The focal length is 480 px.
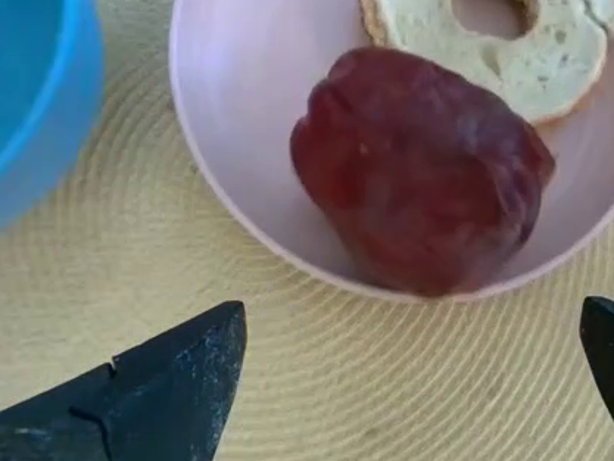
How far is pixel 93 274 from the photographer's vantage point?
205 millimetres

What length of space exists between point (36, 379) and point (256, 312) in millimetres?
89

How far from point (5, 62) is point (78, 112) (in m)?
0.063

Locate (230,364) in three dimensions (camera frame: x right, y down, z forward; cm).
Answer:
(-1.5, 2.8, 10.0)

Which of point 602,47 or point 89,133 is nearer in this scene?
point 602,47

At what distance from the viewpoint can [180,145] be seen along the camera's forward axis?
211mm

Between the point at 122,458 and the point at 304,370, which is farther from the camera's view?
the point at 304,370

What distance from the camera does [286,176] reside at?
19.0 cm

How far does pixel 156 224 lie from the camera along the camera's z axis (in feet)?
0.679

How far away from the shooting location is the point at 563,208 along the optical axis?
0.183m

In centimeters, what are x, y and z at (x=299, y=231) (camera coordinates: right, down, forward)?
(-0.2, 0.1, 17.8)

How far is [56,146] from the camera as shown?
169mm

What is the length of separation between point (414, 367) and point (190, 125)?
0.128 m

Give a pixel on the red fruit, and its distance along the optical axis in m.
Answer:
(420, 167), 0.120 m

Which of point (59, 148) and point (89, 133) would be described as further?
point (89, 133)

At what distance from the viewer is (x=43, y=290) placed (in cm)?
20.5

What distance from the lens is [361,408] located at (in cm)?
19.2

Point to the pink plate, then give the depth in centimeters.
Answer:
(245,61), 20.7 centimeters

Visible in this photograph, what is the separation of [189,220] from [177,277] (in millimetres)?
24

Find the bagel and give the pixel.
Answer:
(516, 24)
